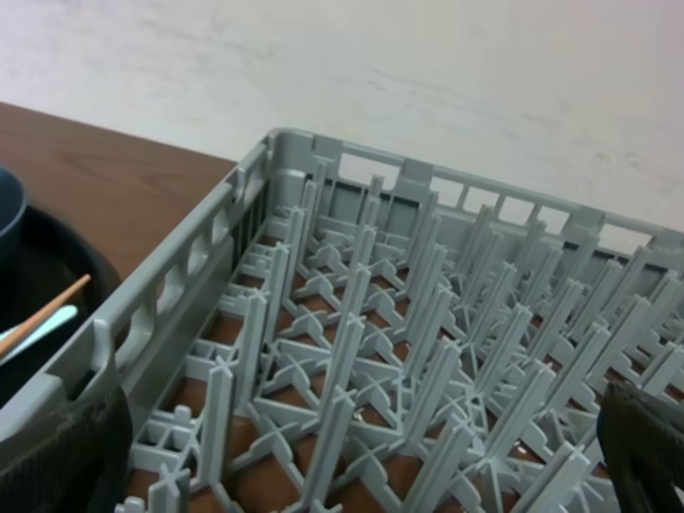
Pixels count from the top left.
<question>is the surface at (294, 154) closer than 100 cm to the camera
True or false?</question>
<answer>true</answer>
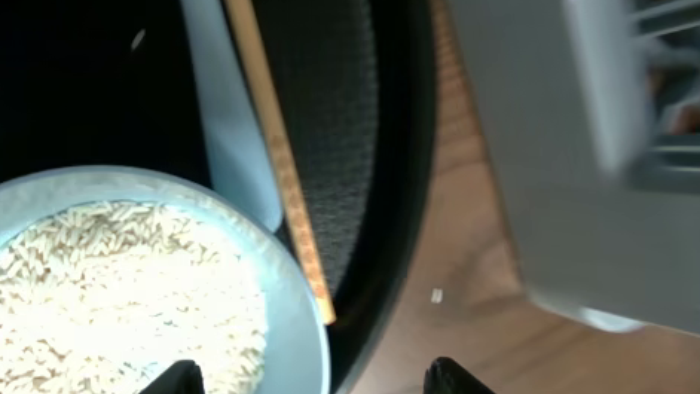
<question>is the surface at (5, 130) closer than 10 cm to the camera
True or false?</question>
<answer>false</answer>
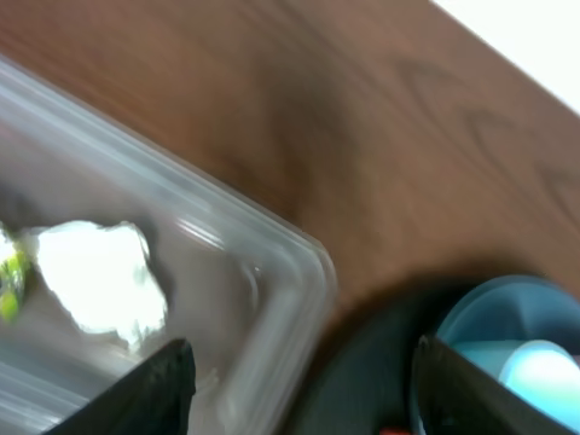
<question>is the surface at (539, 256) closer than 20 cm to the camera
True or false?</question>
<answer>false</answer>
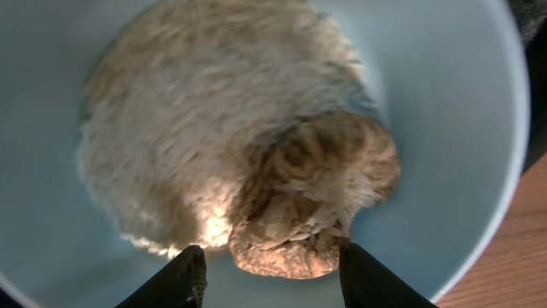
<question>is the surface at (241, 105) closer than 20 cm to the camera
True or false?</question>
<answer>true</answer>
